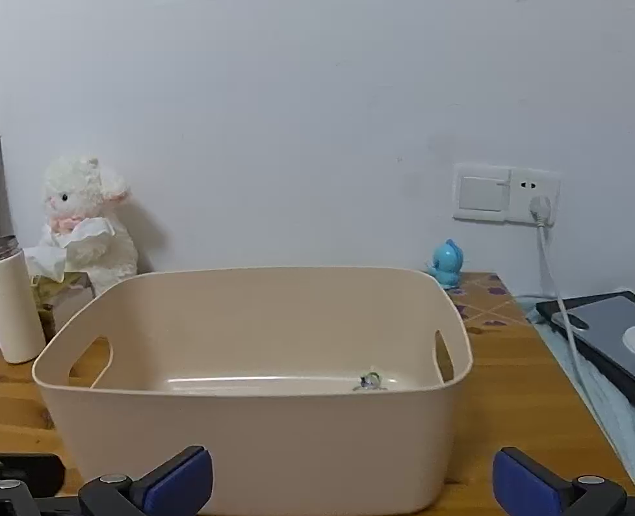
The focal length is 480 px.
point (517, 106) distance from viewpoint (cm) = 69
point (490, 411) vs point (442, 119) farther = point (442, 119)
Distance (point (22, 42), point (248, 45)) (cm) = 42
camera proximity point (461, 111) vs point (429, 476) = point (429, 476)
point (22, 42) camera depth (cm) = 69
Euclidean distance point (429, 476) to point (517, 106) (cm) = 61
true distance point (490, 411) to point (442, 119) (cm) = 46
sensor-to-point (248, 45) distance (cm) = 69
